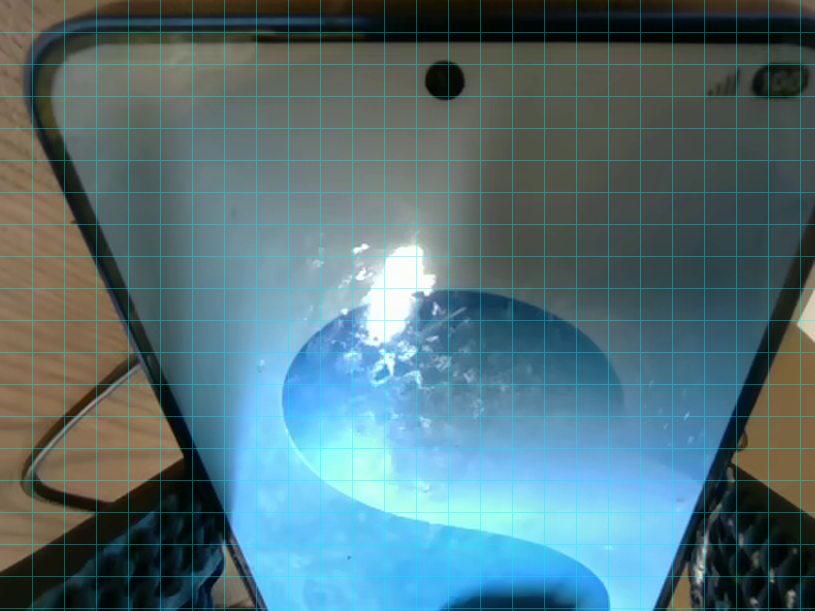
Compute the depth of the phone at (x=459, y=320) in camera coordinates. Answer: around 70 mm
